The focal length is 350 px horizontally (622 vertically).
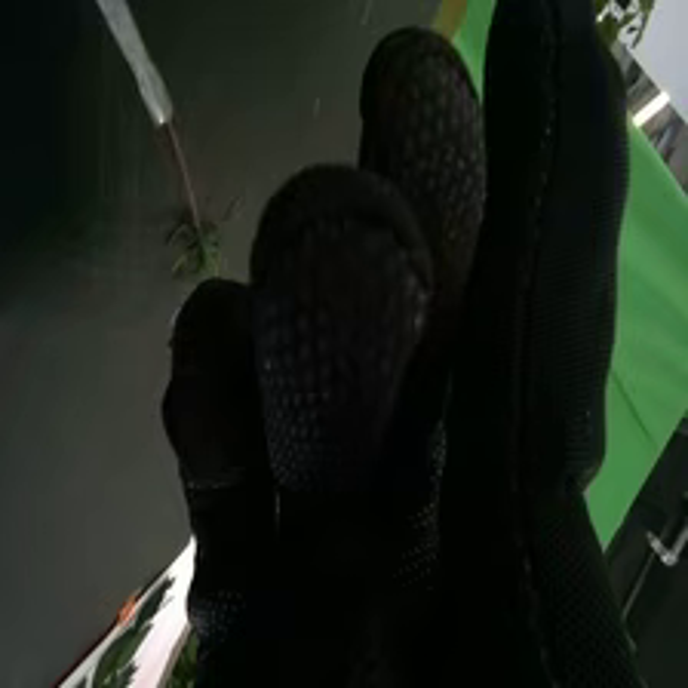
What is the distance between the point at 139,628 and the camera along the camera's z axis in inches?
10.34

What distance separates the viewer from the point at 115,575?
0.702 feet

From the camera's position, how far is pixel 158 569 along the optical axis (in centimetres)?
25.5

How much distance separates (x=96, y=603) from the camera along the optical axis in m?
0.211

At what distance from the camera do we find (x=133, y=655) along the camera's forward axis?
28.6 centimetres

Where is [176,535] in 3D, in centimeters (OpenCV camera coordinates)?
(-12.8, 8.2, 25.8)

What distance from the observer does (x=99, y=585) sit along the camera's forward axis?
206 mm

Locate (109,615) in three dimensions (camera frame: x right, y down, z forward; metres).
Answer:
(-0.157, 0.102, 0.227)

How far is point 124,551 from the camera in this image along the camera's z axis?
0.213 m

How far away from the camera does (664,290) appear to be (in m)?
1.290

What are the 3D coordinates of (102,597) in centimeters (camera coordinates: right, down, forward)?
(-15.2, 8.9, 21.3)

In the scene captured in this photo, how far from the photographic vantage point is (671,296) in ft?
4.238
